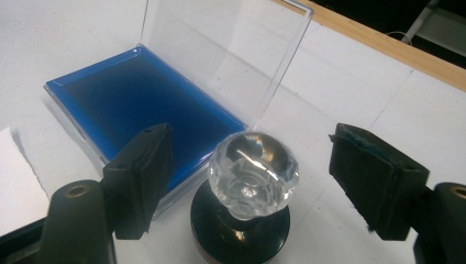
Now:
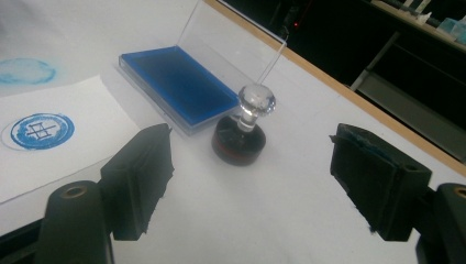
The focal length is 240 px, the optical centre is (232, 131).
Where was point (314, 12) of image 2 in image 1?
out of view
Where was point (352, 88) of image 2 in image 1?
[408, 35]
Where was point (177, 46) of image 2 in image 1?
[141, 46]
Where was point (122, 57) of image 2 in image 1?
[48, 87]
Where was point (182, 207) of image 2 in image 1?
out of view
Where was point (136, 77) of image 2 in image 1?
[71, 118]
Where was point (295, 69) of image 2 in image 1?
[333, 40]
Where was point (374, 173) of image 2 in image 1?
on the gripper
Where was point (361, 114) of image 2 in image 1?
[456, 98]
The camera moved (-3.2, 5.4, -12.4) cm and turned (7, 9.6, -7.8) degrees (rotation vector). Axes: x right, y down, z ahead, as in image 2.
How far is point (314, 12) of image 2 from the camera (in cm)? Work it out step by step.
Same point in image 1: out of view, so can't triangulate
Estimated depth ≈ 178.8 cm
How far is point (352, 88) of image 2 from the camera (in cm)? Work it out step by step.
Same point in image 1: (408, 35)
Lens distortion: small
Without the rotation = (408, 35) rotated by (-7, -9.6, 7.8) degrees = (356, 94)
Disparity in y = 94 − 88 = 6 px, too small to triangulate
Estimated depth ≈ 160.7 cm
